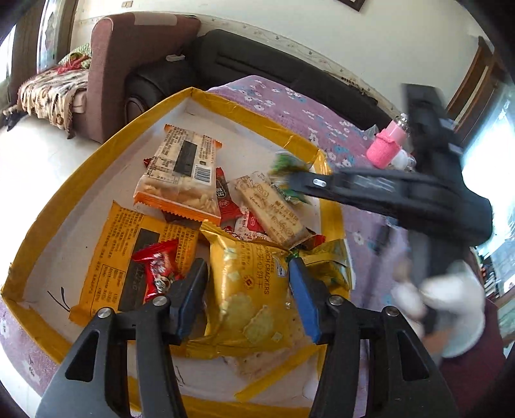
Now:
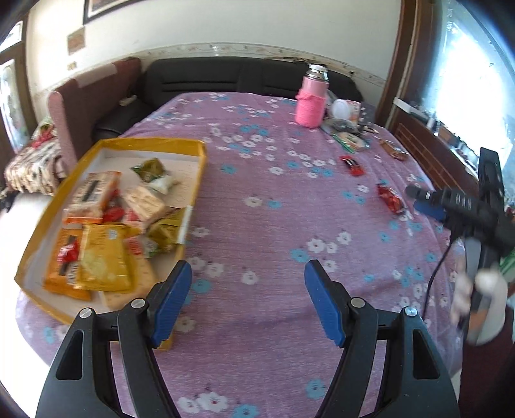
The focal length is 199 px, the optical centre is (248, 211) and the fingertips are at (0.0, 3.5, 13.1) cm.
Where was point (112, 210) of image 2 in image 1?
[221, 203]
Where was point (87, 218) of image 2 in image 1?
[187, 208]
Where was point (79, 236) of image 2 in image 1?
[163, 237]
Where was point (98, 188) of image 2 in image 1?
[199, 158]
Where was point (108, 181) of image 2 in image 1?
[211, 152]
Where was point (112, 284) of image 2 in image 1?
[269, 346]
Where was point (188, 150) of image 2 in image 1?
[300, 153]
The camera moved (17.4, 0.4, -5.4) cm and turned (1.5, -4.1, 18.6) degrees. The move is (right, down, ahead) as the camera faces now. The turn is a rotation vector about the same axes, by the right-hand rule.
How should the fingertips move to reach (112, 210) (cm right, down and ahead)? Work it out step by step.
Same point in image 1: (221, 203)
Lens distortion: too large to triangulate
Estimated depth ≈ 22.7 cm
Right of the camera ≈ -18.6 cm
Down from the camera ≈ -0.1 cm
Offset = (right, down, depth) − fingertips = (-18.6, -0.1, 22.7) − (0.0, 3.5, 13.1) = (-18.6, -3.6, 9.6) cm
Between the fingers? no
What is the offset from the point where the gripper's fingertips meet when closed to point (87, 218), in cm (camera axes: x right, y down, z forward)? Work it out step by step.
Same point in image 1: (187, 208)
Lens distortion: too large to triangulate
Estimated depth ≈ 19.2 cm
Right of the camera ≈ -20.4 cm
Down from the camera ≈ 1.0 cm
Offset = (right, down, depth) − fingertips = (-20.4, 1.0, 19.2) − (0.0, 3.5, 13.1) = (-20.4, -2.5, 6.1) cm
Between the fingers? no
